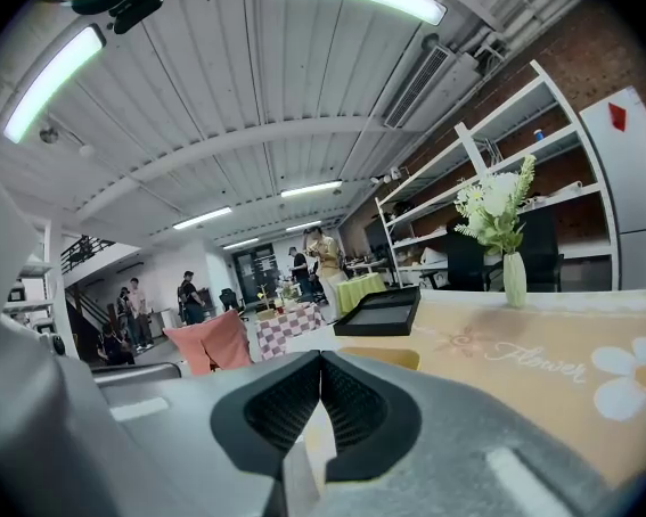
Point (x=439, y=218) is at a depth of 248.2 centimeters.
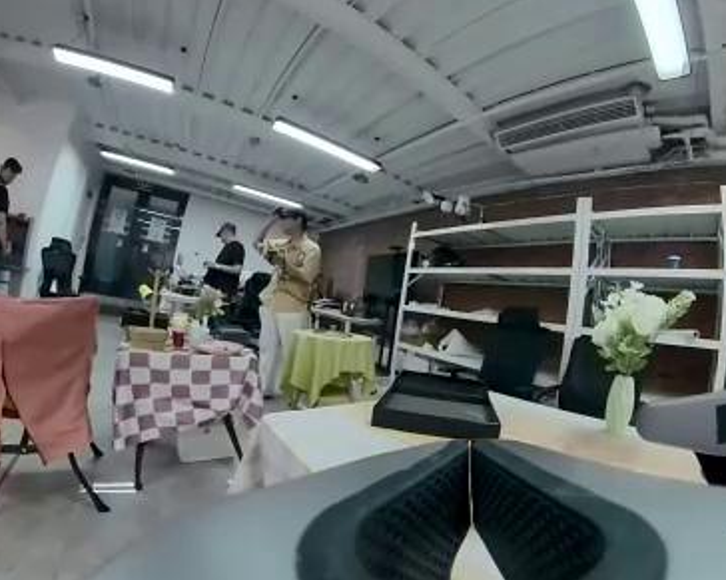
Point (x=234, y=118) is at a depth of 340.5 centimeters.
